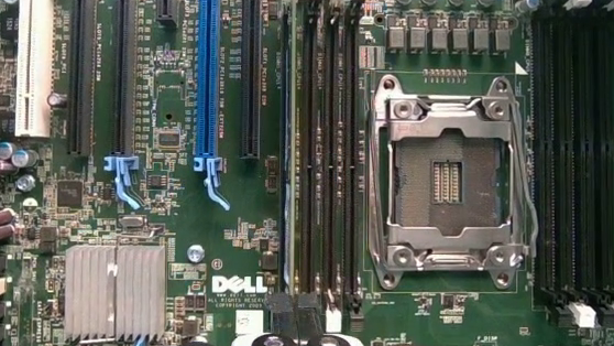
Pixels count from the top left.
Q1. Suppose the heatsink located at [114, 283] leans over sideways onto the CPU socket. Which side of the heatsink should be propped, left or right, camera's view?
A1. right

Q2. Which way should the camera pan to bring the heatsink to the centre of the view, left or right?
A2. left

Q3. If fog creeps into the image from the bottom edge, which of the heatsink or the CPU socket is swallowed first?
A3. the heatsink

